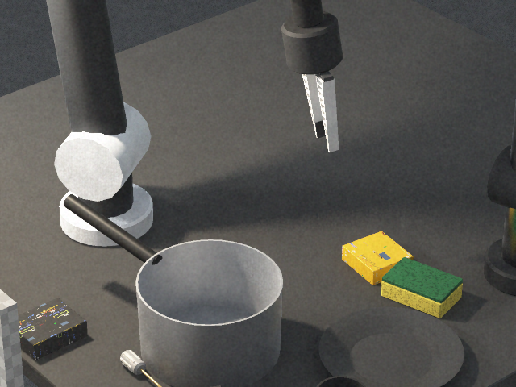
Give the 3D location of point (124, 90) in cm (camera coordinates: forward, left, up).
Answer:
(313.3, 23.0, 17.7)

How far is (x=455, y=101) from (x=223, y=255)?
0.712m

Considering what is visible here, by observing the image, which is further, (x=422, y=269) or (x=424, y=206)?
(x=424, y=206)

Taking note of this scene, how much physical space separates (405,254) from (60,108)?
723 mm

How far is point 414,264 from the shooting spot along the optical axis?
8.668 ft

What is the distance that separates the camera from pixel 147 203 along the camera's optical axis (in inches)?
109.14

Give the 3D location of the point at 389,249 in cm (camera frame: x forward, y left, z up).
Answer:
(268.7, -19.5, -8.3)

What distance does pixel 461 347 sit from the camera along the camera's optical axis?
250.2 cm

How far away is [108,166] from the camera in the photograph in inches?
104.72

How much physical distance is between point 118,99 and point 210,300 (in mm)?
326

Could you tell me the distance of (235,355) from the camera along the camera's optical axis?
2420 mm

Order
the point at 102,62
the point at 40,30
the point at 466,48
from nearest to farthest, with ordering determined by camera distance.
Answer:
1. the point at 102,62
2. the point at 466,48
3. the point at 40,30

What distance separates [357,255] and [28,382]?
1240 millimetres

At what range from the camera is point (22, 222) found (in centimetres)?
279.0

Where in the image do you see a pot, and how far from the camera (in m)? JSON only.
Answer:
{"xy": [201, 297], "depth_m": 2.597}

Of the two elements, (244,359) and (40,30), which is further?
(40,30)

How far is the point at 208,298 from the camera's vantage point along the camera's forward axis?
2.598m

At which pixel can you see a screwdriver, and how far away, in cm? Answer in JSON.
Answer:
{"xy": [135, 364], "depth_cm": 246.7}

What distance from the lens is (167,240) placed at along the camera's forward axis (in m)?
2.750
